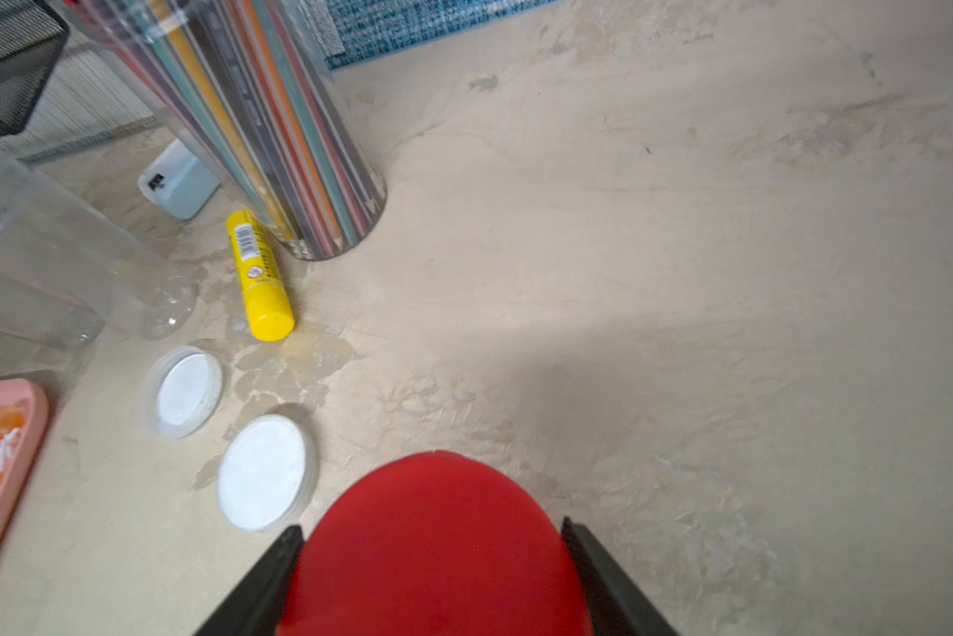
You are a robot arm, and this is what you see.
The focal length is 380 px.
> Distance from the end of the fingers to the red lid at pixel (433, 576), please.
Distance is 0.022 m.
